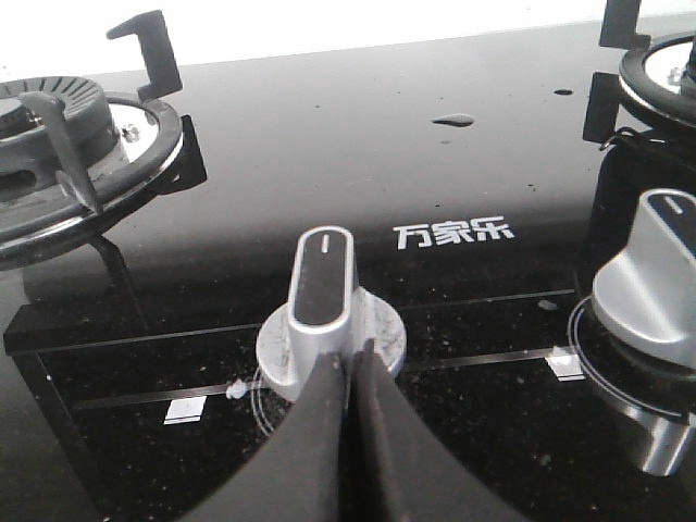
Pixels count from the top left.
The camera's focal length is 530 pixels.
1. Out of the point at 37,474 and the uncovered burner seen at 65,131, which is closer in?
point at 37,474
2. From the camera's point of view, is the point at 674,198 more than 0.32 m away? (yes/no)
No.
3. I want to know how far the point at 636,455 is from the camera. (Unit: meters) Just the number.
0.137
